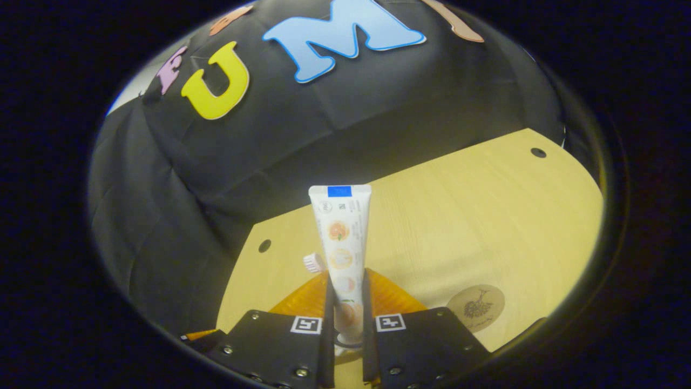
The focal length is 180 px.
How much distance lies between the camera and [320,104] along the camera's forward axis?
34.6cm

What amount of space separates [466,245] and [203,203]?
776 mm

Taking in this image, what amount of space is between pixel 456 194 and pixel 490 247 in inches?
5.83

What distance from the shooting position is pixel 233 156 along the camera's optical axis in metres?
0.46

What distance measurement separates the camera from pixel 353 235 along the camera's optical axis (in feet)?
0.35

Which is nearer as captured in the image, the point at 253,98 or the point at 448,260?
the point at 448,260

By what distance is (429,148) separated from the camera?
394mm

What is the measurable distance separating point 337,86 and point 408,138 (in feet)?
0.72

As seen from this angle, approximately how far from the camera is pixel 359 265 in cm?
11.5

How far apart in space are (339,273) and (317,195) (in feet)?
0.22

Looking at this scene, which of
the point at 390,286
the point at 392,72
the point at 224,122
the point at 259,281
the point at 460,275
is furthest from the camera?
the point at 224,122

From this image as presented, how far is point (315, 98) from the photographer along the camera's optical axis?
1.103 ft

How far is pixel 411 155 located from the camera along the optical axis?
1.368 feet

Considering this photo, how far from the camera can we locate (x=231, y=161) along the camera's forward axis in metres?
0.46

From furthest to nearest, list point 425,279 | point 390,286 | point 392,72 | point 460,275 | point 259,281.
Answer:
point 259,281, point 392,72, point 425,279, point 460,275, point 390,286

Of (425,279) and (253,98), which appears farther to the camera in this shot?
(253,98)

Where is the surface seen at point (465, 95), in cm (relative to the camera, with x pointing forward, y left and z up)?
(28.0, -29.8, 29.3)

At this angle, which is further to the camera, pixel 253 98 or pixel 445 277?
pixel 253 98

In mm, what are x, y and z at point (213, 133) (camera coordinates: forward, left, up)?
(401, 430, 239)

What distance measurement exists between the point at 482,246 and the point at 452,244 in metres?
0.05

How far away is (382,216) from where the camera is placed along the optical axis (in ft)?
1.17

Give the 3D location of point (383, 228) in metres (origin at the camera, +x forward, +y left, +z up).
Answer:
(0.330, -0.073, -0.066)

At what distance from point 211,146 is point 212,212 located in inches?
10.99
